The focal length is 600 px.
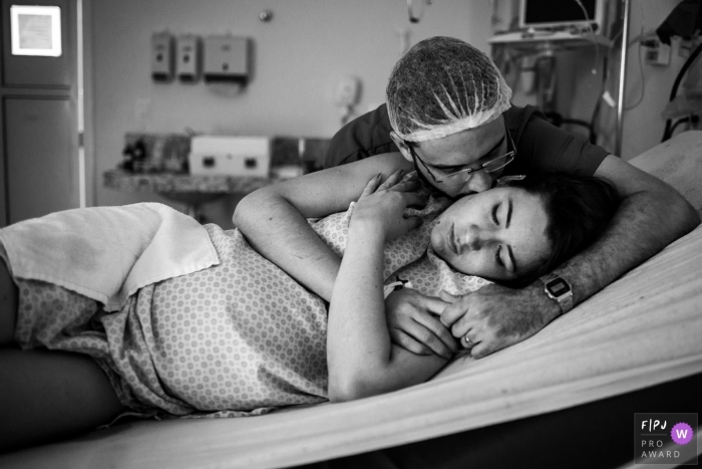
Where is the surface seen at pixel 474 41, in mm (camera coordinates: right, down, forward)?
(833, -1296, 4066)

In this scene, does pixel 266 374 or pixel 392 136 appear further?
pixel 392 136

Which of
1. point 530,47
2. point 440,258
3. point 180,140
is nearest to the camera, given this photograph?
point 440,258

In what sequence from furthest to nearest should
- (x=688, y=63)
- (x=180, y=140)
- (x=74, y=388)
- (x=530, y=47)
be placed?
(x=180, y=140), (x=530, y=47), (x=688, y=63), (x=74, y=388)

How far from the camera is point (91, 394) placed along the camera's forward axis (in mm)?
1088

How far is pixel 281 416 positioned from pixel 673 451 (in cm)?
60

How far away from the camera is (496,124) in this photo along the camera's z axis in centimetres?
142

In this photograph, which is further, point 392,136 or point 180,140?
point 180,140

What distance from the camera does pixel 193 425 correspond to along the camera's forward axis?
1.08 meters

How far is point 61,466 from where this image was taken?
912 mm

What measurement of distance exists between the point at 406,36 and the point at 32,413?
3.57 meters

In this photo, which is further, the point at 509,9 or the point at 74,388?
the point at 509,9

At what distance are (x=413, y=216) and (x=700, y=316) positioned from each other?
25.1 inches

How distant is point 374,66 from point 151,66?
1.48 metres

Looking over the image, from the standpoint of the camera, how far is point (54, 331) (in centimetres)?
110

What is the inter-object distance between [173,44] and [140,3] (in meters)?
0.34

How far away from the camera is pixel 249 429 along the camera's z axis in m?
0.96

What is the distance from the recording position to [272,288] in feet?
3.95

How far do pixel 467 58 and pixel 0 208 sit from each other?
3812 mm

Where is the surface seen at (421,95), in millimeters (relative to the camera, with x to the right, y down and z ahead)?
(160, -312, 1363)

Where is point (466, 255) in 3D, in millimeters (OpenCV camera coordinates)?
(242, 44, 1265)

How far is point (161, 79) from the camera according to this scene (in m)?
4.00

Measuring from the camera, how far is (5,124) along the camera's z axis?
4090 millimetres
